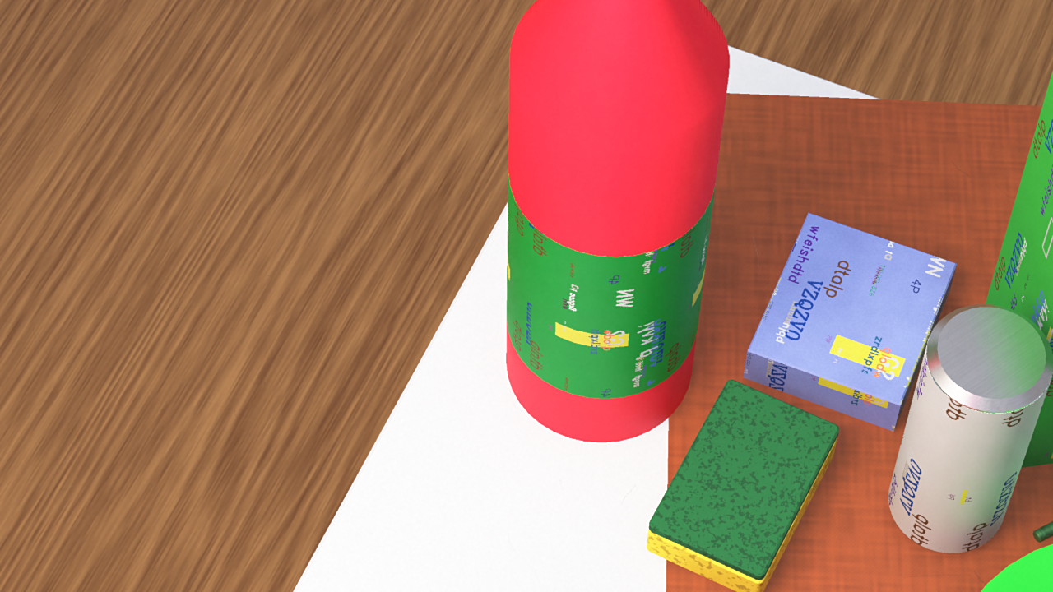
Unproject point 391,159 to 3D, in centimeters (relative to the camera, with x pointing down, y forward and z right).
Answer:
(-11.7, 228.3, -11.5)

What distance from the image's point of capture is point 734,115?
1344 millimetres

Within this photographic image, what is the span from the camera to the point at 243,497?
210.3 cm

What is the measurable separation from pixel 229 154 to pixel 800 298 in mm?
1103

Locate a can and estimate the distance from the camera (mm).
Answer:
[969,427], 1114 mm

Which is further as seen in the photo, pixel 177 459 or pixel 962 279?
pixel 177 459

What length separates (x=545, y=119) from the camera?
1051 mm

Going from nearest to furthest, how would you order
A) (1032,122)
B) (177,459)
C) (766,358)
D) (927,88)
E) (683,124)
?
(683,124) → (766,358) → (1032,122) → (177,459) → (927,88)

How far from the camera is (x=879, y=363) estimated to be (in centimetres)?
123.6

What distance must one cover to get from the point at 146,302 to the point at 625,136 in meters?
1.21

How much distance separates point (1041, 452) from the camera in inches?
48.25

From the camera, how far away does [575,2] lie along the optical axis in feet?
3.37

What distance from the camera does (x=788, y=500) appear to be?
47.08 inches

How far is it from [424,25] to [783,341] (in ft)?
3.83

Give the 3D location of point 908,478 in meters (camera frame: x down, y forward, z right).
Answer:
(0.080, 1.178, 0.168)

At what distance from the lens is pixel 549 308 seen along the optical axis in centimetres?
115.9

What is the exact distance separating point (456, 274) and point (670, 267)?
1.09 metres

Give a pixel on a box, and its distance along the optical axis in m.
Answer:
(850, 321), 1.248 m

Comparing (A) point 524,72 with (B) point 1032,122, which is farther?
(B) point 1032,122
